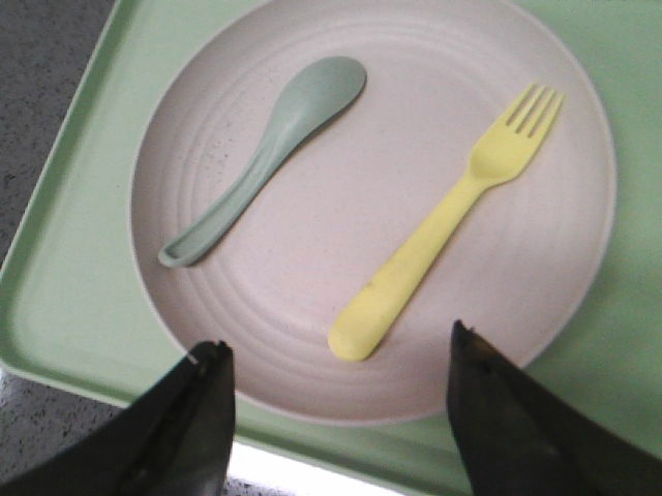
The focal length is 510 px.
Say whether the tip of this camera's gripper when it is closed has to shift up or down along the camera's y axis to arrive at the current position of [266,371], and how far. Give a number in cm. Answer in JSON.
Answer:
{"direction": "down", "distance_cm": 2.9}

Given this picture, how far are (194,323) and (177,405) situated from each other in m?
0.16

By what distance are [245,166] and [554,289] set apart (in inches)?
6.37

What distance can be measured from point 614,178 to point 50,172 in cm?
29.3

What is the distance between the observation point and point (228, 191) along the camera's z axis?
27.0 centimetres

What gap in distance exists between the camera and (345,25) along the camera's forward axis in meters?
0.28

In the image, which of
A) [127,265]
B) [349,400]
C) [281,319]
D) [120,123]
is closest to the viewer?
[349,400]

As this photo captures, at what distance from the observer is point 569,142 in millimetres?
232

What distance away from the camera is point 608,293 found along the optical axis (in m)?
0.23

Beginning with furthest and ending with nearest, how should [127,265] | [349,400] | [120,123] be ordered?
[120,123], [127,265], [349,400]

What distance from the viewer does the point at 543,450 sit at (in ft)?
0.23

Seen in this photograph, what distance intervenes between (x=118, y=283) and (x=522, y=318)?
20.5cm

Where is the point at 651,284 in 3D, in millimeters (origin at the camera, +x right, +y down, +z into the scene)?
(141, 21, 223)

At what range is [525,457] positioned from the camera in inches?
2.81

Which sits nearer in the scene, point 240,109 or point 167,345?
point 167,345

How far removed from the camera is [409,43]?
27.7 centimetres

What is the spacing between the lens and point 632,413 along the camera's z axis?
8.27 inches

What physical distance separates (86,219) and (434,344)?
206 mm

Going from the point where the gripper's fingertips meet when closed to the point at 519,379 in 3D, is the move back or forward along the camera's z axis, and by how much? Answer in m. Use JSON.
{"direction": "back", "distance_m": 0.026}

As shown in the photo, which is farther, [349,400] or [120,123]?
[120,123]

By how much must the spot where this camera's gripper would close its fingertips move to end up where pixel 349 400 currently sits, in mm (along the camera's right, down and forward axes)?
(6, 37, 97)

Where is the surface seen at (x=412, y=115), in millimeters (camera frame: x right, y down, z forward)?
(44, -63, 268)

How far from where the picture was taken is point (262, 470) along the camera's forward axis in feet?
0.76

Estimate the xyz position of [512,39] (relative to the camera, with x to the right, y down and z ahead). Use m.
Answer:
(0.090, -0.096, 0.251)

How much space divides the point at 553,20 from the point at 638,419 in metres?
0.20

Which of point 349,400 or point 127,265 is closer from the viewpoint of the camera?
point 349,400

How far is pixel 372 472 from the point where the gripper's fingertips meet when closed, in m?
0.12
